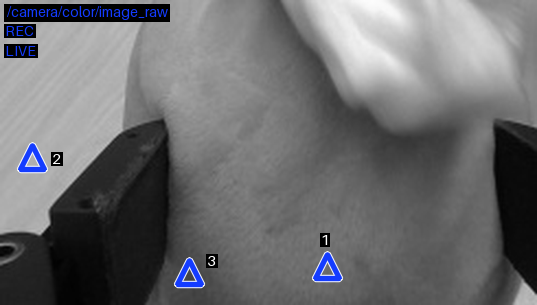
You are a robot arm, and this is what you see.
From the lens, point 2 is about 24 cm away.
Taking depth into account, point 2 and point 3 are 18 cm apart.
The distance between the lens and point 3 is 8 cm.
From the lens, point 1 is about 8 cm away.
